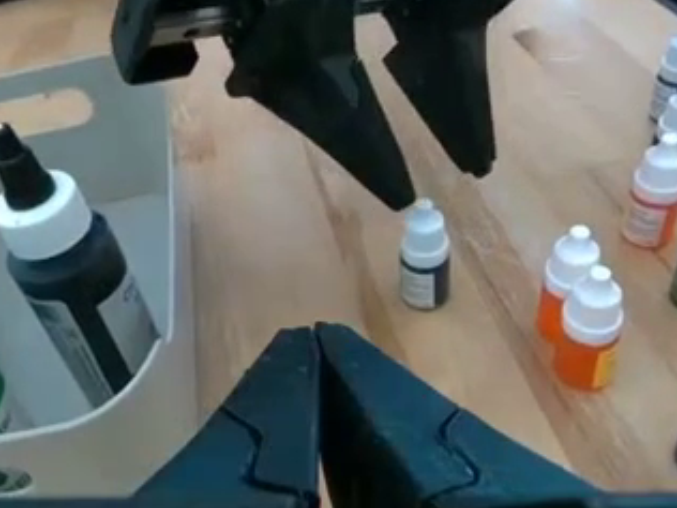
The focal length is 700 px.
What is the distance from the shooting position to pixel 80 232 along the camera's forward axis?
189 millimetres

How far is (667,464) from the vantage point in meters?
0.24

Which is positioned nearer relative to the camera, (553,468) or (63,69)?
(553,468)

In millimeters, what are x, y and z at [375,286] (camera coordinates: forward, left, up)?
(301, -15, -13)

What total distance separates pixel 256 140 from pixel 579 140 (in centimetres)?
16.6

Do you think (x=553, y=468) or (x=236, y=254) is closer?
(x=553, y=468)

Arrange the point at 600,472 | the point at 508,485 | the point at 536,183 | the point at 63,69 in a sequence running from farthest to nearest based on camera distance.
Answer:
the point at 536,183 → the point at 63,69 → the point at 600,472 → the point at 508,485

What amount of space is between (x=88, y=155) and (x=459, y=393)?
0.20 metres

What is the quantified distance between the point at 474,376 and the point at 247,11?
0.505 feet

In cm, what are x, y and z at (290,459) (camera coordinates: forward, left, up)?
(6.5, 0.5, -1.9)

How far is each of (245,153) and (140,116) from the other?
0.07 metres

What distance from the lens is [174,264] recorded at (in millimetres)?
215

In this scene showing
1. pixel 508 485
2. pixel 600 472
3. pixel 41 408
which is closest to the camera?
pixel 508 485

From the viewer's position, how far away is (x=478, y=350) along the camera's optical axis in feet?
0.90

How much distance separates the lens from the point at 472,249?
0.31 metres

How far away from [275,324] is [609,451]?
0.13 m

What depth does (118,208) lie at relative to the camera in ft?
1.13

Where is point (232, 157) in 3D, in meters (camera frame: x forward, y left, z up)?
(0.377, 0.059, 0.053)

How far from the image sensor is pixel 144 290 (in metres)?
0.30

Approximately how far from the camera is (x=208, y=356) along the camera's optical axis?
0.28 metres

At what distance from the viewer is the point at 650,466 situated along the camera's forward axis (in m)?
0.24

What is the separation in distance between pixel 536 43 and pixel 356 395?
0.39 m
